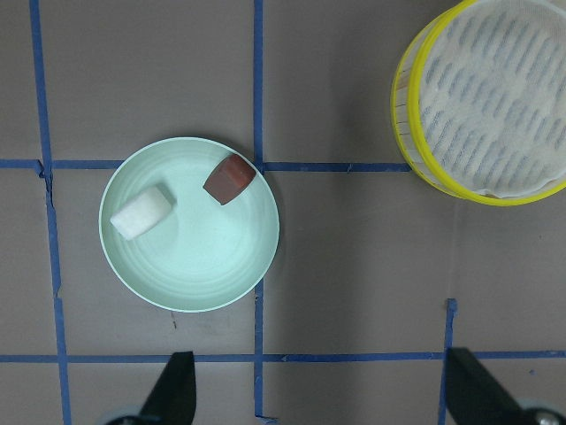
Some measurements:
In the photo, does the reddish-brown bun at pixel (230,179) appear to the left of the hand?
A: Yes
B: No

A

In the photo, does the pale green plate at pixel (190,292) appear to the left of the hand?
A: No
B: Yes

B

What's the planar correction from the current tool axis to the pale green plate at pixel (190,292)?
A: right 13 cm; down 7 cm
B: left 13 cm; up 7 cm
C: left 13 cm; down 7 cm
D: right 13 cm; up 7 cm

C

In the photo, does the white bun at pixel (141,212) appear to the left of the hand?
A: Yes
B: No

A

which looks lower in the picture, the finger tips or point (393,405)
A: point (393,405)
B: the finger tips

A

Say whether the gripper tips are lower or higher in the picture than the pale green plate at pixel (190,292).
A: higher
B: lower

B

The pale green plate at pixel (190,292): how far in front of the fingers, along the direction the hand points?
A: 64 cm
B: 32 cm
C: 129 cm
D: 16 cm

B

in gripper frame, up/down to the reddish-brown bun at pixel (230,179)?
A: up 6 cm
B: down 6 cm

A

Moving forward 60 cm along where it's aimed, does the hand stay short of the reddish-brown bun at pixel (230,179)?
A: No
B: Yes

A

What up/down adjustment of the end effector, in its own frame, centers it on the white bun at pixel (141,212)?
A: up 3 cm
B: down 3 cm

A

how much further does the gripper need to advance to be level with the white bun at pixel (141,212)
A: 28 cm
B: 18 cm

A

